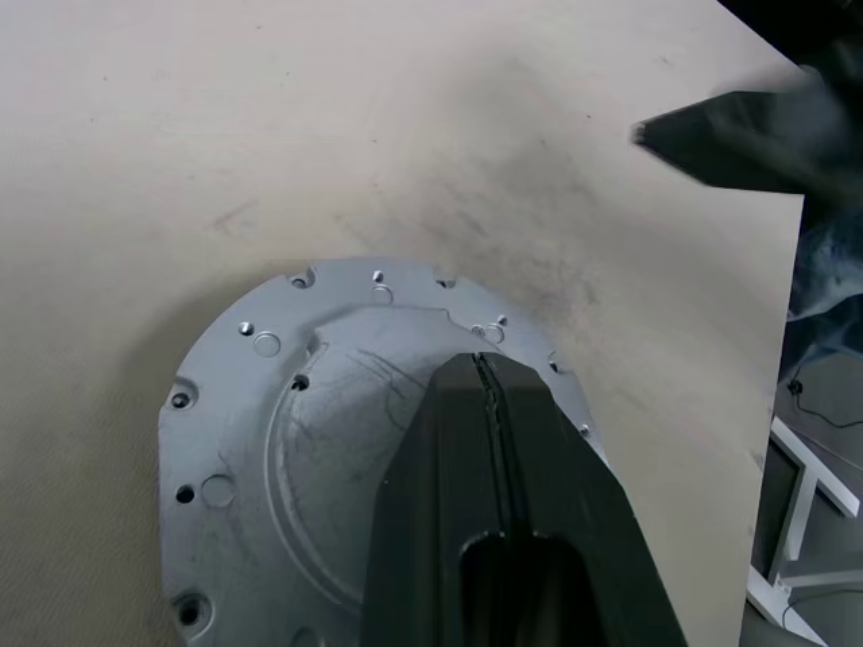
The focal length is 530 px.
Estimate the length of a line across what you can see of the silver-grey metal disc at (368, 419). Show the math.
True size ≈ 8.9 cm
Edges: (162, 574), (516, 308)
Apparent size = sqrt((516 - 162)^2 + (574 - 308)^2) = 443 px
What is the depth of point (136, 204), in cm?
13.9
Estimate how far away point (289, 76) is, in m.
0.18
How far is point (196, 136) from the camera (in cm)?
15.5
